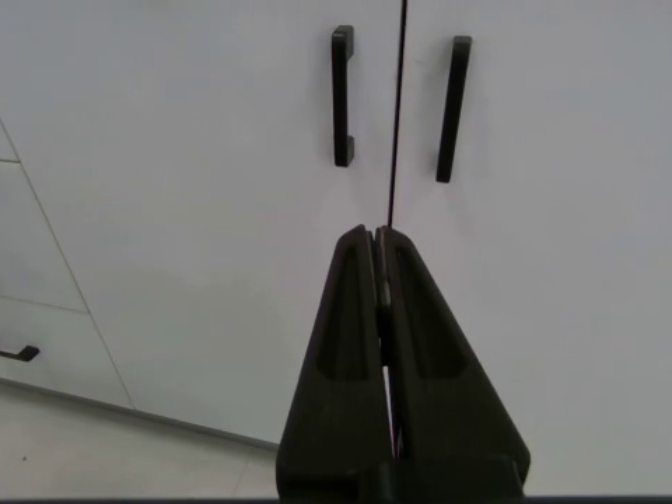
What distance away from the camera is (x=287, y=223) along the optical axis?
0.431 m

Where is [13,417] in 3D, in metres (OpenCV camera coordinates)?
(-0.582, 0.300, 0.826)

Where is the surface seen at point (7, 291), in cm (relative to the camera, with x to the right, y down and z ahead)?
(-44.7, 5.5, 62.5)

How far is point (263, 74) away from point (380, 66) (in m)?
0.091

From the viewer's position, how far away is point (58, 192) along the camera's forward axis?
48.7 cm

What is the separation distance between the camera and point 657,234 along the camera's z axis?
34.5 centimetres

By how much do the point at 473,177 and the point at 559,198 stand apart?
0.218 ft

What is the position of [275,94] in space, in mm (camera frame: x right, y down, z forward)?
(-48, -123, 359)

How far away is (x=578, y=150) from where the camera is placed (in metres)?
0.322

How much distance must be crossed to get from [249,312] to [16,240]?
0.995ft

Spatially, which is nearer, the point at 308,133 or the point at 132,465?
the point at 308,133

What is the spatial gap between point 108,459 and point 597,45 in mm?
859

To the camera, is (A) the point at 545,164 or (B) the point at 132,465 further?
(B) the point at 132,465

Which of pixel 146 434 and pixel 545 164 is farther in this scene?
pixel 146 434

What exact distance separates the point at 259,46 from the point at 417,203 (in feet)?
0.566

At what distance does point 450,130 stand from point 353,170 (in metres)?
0.094

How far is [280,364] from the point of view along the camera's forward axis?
558mm

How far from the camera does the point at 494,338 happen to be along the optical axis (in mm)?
443

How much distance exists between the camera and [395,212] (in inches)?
15.34

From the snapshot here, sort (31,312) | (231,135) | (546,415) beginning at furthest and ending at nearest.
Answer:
1. (31,312)
2. (546,415)
3. (231,135)

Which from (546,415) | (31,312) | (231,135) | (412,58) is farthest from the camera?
(31,312)

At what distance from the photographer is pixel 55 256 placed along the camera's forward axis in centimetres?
55.1

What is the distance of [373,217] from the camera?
40.2cm
